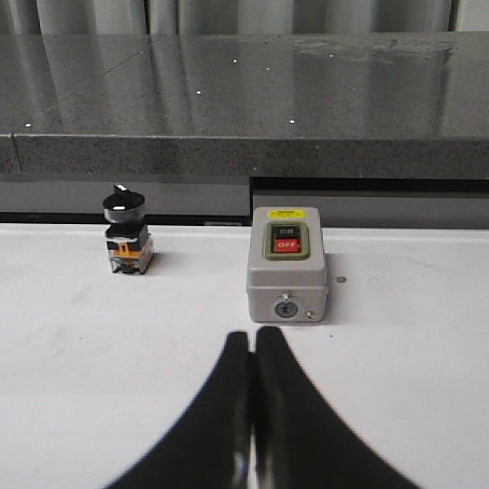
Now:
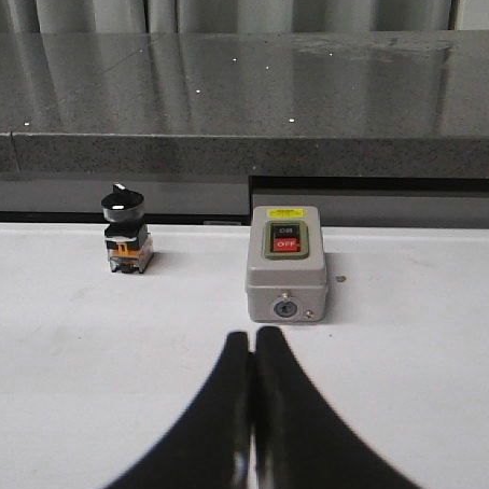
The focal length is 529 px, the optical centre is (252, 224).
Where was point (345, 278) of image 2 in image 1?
[345, 279]
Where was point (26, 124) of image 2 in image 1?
[27, 125]
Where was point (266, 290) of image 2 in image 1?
[267, 290]
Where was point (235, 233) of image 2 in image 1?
[236, 233]
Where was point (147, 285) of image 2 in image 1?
[147, 286]
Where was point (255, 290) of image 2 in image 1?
[256, 290]
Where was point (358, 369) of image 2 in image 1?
[358, 370]
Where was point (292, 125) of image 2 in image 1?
[292, 126]
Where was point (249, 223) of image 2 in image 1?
[249, 224]
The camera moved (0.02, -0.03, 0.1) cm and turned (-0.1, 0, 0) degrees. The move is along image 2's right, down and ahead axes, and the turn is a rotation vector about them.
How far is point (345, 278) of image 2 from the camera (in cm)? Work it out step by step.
Match in image 1: (345, 279)
Lens distortion: small
Without the rotation = (345, 279) rotated by (0.1, 0, 0) degrees = (345, 278)
Parallax in x = 345 - 345 = 0 px, too small to triangulate
Estimated depth ≈ 44.2 cm
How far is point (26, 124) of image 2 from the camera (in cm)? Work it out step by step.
Match in image 1: (27, 125)
Lens distortion: small
Without the rotation = (27, 125) rotated by (0.1, 0, 0) degrees = (27, 124)
Parallax in x = 27 - 26 = 1 px, too small to triangulate
Estimated depth ≈ 51.4 cm
